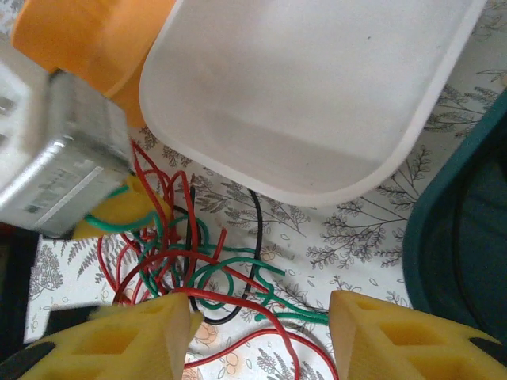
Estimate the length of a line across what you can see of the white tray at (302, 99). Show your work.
True size ≈ 15.7 cm
Edges: (141, 103), (433, 103)
Apparent size = 433 − 141 = 292 px
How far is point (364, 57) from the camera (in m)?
0.212
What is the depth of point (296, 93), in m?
0.225
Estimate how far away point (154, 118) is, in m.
0.184
